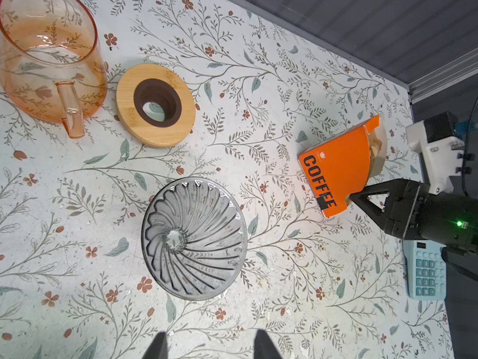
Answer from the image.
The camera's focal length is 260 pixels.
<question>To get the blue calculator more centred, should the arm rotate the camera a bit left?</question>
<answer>no</answer>
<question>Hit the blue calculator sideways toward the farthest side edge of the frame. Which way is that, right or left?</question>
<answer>left</answer>
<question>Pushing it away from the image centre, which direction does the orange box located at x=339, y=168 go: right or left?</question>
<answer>right</answer>
